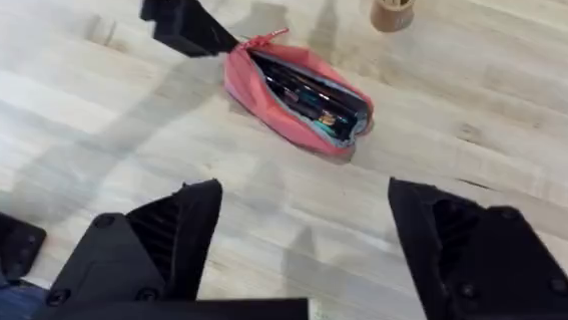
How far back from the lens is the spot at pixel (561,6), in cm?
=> 56.4 cm.
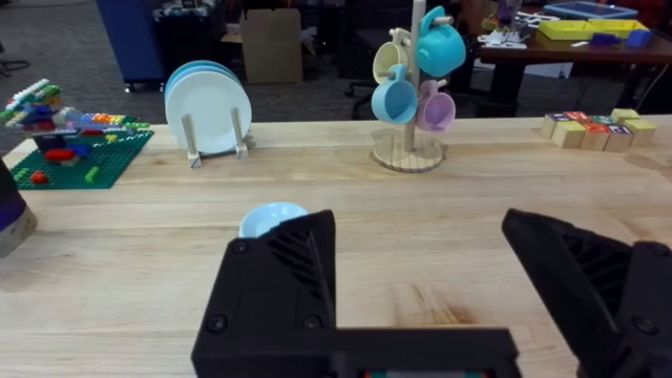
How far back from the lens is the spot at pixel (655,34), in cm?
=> 142.7 cm.
